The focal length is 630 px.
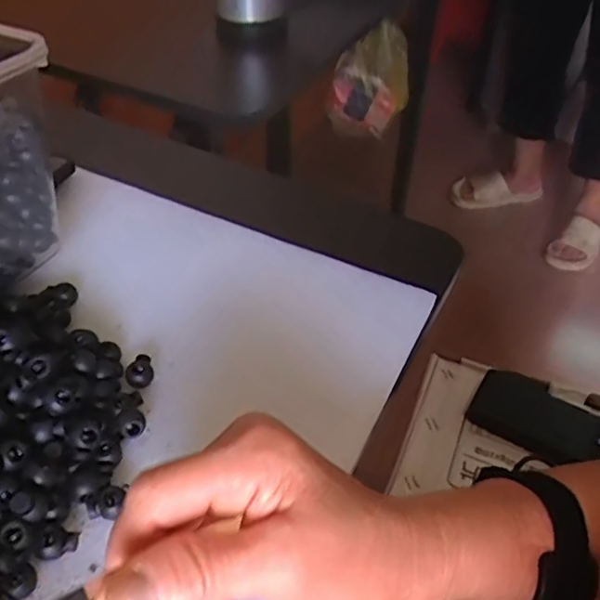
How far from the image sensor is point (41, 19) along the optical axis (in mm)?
1000

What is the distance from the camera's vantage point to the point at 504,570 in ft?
0.89

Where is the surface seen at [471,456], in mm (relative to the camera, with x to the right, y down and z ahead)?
(187, 171, 687)

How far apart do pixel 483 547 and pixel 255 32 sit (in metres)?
0.61

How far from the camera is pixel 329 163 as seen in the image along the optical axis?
4.346 feet

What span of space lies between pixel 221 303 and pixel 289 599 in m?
0.21

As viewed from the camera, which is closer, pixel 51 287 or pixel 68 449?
pixel 68 449

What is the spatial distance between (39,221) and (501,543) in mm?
316

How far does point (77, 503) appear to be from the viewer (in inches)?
12.01

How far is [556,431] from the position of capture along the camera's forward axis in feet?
2.29

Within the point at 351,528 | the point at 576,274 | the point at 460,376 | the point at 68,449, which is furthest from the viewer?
the point at 576,274

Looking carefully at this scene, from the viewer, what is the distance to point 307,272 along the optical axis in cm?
41.8

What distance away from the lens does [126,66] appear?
1.01 metres

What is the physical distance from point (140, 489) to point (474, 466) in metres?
0.53

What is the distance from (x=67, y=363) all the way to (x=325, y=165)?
104.8 cm

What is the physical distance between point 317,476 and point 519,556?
11.3 cm

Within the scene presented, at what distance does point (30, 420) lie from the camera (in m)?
0.31

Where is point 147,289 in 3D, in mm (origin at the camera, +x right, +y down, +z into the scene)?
(-101, -7, 416)

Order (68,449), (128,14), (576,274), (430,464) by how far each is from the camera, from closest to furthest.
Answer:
(68,449), (430,464), (128,14), (576,274)

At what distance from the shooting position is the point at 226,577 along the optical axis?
209mm

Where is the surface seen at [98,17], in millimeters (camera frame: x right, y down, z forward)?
(-312, -439, 975)

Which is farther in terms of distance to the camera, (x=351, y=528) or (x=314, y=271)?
(x=314, y=271)

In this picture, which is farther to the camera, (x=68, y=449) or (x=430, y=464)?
(x=430, y=464)
